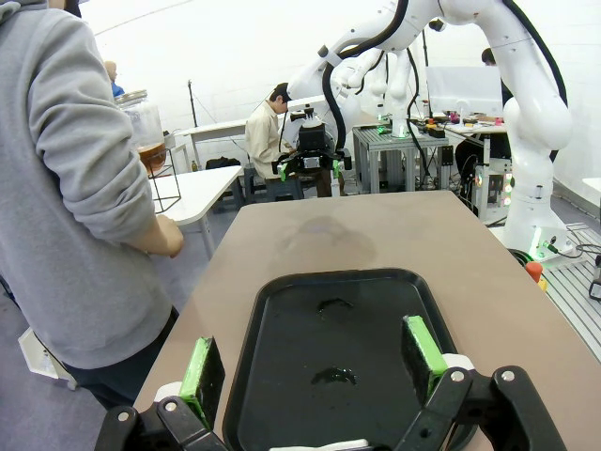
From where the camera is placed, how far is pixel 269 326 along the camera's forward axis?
475 millimetres

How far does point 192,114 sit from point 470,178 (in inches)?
114.81

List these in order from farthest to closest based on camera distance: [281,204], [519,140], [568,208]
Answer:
[568,208]
[281,204]
[519,140]

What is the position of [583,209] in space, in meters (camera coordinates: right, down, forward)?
(2.340, -0.179, 2.130)

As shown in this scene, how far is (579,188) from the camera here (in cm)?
219.6

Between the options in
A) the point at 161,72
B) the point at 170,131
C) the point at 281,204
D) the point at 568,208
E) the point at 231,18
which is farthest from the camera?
the point at 170,131

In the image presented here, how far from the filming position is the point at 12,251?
359mm

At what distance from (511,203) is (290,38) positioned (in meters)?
3.121

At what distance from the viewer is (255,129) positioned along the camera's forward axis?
2282mm

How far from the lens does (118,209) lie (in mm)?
383

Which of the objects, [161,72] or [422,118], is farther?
[161,72]

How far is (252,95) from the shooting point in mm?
3396

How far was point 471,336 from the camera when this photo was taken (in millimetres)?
399

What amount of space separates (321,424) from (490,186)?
2603mm

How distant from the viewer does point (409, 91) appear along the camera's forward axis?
7.574 ft

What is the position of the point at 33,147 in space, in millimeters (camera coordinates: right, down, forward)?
(-341, -106, 326)

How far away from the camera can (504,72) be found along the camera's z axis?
0.529 m

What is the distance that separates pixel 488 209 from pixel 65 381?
3046 mm

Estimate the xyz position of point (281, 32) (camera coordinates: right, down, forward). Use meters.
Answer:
(-0.214, -2.053, 3.098)

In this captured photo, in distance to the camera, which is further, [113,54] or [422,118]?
[113,54]

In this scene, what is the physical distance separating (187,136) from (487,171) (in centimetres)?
292.0

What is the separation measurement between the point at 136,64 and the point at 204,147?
133.7cm

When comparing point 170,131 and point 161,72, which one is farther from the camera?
point 170,131
